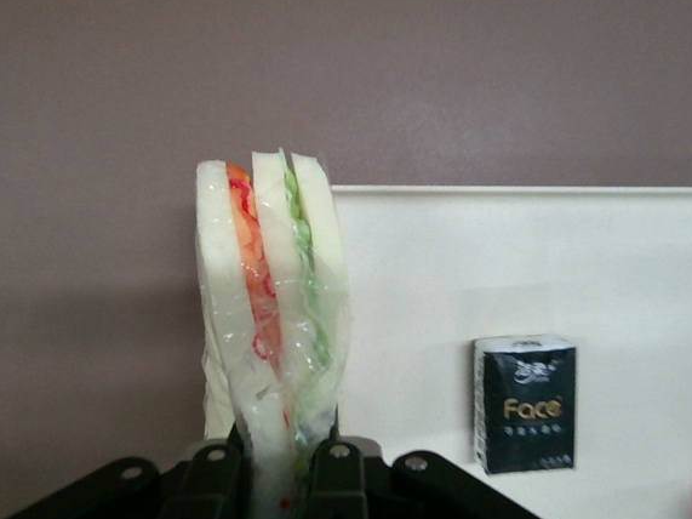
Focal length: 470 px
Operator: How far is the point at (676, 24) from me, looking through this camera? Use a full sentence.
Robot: In camera coordinates, the point at (676, 24) has a depth of 0.283 meters.
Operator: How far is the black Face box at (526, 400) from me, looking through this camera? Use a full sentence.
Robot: In camera coordinates, the black Face box at (526, 400) has a depth of 0.268 meters.
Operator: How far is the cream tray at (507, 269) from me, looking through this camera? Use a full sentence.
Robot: In camera coordinates, the cream tray at (507, 269) has a depth of 0.287 meters.
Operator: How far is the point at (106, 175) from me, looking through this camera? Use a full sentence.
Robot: In camera coordinates, the point at (106, 175) has a depth of 0.269 meters.
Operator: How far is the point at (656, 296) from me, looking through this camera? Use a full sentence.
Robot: In camera coordinates, the point at (656, 296) has a depth of 0.295 meters.
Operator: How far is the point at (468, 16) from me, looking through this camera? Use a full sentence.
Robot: In camera coordinates, the point at (468, 16) has a depth of 0.276 meters.
